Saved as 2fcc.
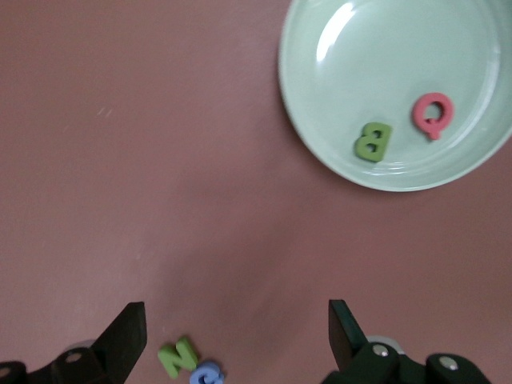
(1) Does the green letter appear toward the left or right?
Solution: right
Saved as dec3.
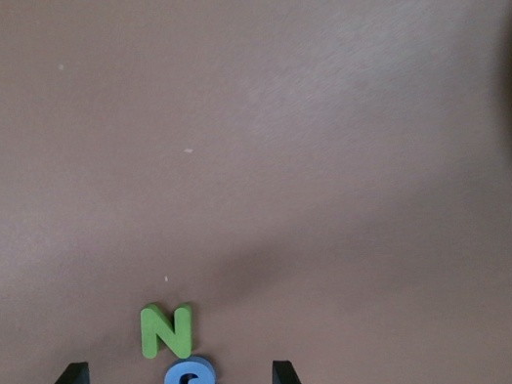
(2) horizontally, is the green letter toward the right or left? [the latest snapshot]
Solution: left
